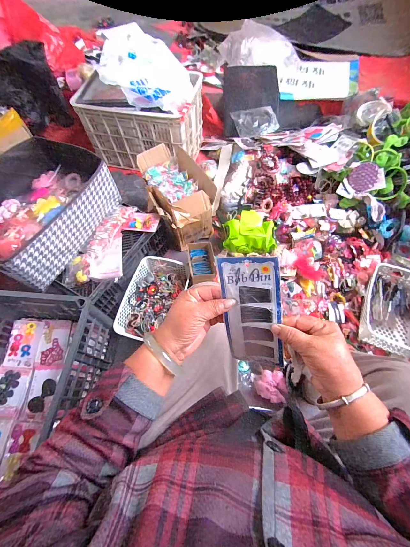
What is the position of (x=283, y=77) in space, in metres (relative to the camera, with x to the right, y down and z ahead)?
(0.420, -1.047, 1.305)

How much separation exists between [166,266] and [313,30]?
1.864m

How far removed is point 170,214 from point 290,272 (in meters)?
0.474

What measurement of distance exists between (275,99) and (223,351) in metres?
1.336

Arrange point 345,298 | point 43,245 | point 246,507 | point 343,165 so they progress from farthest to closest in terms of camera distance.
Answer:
point 343,165
point 345,298
point 43,245
point 246,507

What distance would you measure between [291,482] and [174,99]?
3.967ft

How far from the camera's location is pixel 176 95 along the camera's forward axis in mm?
1003

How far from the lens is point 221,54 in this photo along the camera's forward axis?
4.401ft

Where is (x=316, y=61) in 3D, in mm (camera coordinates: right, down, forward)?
(657, -1248, 1441)

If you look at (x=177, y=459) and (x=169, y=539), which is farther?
(x=177, y=459)

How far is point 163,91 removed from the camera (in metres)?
0.956

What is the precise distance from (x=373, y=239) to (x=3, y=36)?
1.891 metres

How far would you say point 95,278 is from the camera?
29.39 inches

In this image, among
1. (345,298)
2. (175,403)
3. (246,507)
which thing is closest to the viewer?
(246,507)

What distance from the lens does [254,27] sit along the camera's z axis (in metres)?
1.229

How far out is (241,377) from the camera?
788mm

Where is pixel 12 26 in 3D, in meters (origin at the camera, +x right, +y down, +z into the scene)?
(-0.896, -1.147, 1.137)

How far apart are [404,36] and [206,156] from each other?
160.1 cm

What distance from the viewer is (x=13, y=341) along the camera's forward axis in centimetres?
78.4

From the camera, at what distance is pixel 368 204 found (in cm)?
97.1

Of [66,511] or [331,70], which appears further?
[331,70]

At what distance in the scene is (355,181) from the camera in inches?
38.02

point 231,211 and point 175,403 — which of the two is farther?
point 231,211
